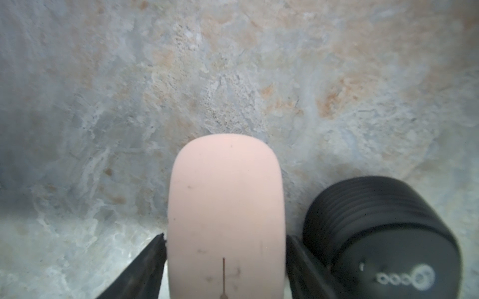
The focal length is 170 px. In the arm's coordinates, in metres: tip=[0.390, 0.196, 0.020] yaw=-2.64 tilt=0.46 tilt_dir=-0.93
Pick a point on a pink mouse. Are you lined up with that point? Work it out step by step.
Pink mouse: pixel (225, 207)
Where the gripper would land: (229, 245)
Gap right in the image ≈ 0.000 m
Gap up in the image ≈ 0.026 m
Image right, in the arm's axes = (cos(yaw), sin(yaw)) = (cos(-2.64), sin(-2.64)) = (-0.877, -0.481)
Image up, in the arm's axes = (-sin(yaw), cos(yaw)) = (0.481, -0.877)
Move = gap right × image right + gap up × image up = 0.000 × (-0.877, -0.481) + 0.026 × (0.481, -0.877) = (0.013, -0.023) m
Goal = tip + move = (0.390, 0.196) + (0.013, -0.023) = (0.403, 0.173) m
Length of the move = √(0.013² + (-0.023)²) = 0.026 m
Lined up (within 0.02 m)? 0.026 ≥ 0.02, so no
